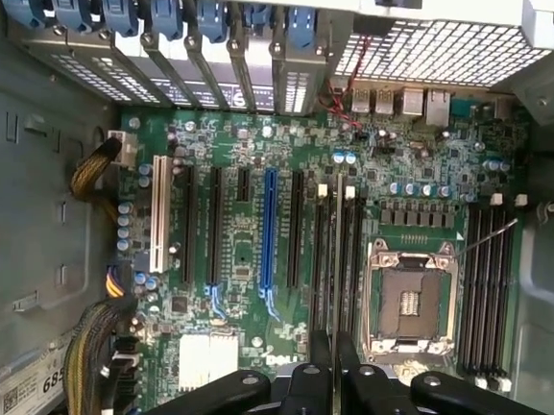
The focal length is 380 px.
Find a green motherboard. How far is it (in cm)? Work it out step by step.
Pixel: (342, 190)
Endpoints: (119, 259), (459, 251)
Apparent size = sqrt((459 - 119)**2 + (259 - 251)**2) = 340 px
True size ~ 26.9 cm
Distance = focal length * true size / apparent size = 380 * 26.9 / 340 = 30.1 cm
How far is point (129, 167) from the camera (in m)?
0.283
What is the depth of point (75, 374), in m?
0.211
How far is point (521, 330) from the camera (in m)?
0.306
